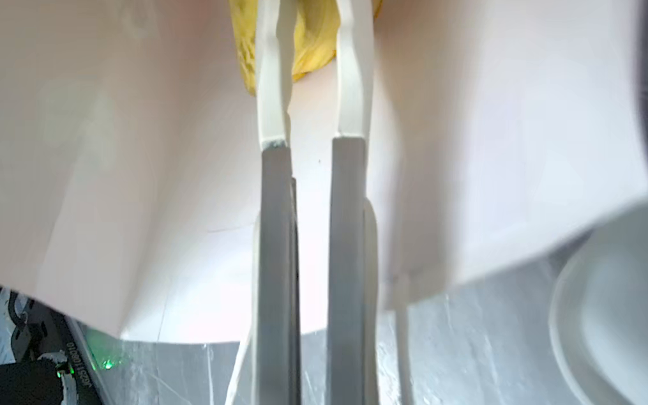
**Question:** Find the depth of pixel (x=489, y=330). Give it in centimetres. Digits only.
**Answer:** 18.2

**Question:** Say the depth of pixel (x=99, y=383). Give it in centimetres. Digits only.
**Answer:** 33.2

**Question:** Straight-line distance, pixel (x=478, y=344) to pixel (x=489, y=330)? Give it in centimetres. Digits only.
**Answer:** 0.7

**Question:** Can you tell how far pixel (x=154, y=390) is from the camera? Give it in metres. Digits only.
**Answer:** 0.296

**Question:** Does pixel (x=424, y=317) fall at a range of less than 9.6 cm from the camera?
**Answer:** No

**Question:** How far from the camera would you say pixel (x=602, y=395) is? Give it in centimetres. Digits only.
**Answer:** 15.4

